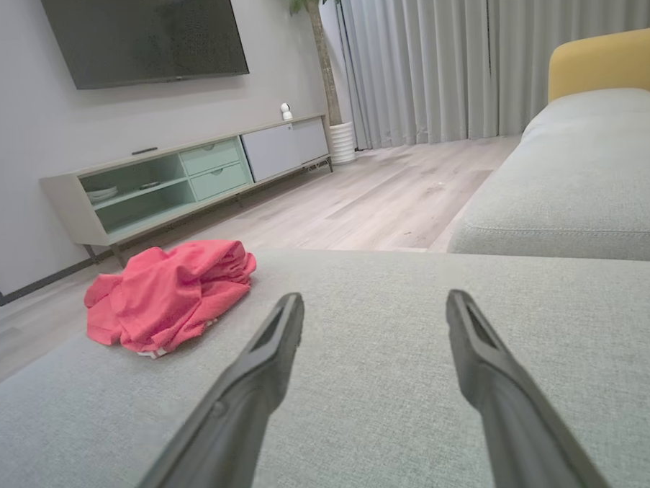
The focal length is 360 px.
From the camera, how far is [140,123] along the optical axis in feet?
7.643

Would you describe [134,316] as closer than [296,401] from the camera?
No

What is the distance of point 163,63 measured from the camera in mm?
2340

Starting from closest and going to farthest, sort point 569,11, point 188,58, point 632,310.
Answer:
1. point 632,310
2. point 188,58
3. point 569,11

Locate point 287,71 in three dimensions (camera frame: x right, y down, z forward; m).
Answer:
(-0.323, -1.534, 3.364)

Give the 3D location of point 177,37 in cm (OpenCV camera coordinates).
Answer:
(-90.5, -127.6, 240.2)

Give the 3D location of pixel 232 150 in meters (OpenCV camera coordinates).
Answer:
(-0.597, -0.605, 2.464)

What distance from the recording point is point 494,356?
0.241 feet

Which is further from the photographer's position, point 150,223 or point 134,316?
point 150,223

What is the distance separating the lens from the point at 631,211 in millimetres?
470

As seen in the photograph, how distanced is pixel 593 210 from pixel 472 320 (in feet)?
1.852

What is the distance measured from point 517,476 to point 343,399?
0.197 m

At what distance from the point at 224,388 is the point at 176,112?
108.97 inches

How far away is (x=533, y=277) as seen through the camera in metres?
0.322

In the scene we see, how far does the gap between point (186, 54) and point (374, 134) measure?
2224 millimetres

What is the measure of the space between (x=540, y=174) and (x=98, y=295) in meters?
0.764

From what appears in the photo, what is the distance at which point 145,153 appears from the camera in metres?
2.110

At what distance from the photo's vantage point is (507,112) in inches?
129.22

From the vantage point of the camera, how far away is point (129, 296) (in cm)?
40.7

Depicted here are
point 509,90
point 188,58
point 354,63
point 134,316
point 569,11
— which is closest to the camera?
point 134,316

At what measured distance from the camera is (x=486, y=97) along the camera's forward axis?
3.333 m

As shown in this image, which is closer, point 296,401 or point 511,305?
point 296,401

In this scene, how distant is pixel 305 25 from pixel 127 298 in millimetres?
3745
